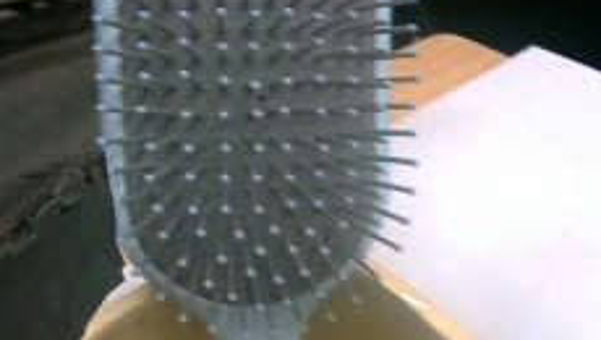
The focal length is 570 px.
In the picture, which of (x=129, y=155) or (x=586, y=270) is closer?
(x=129, y=155)

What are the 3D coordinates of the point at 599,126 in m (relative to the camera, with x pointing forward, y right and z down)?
(0.413, 0.227, -0.033)

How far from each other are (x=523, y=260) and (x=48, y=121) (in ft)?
4.746

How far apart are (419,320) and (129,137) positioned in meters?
0.083

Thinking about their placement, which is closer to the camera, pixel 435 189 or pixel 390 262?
pixel 390 262

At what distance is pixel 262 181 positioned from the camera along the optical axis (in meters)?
0.125

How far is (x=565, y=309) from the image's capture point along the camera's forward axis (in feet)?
0.923

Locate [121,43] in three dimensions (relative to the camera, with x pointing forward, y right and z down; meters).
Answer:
(0.120, -0.037, -0.026)

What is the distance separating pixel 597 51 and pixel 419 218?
20.61 inches

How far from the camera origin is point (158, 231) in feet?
0.392

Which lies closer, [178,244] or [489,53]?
[178,244]

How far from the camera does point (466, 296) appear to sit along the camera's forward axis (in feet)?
0.940

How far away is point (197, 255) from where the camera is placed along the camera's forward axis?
0.128 metres

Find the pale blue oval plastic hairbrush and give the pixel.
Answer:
(254, 87)

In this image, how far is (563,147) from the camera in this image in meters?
0.391

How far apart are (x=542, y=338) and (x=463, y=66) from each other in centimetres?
30.4

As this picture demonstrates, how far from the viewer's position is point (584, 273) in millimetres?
300

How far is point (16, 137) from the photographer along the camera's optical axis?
4.815 ft
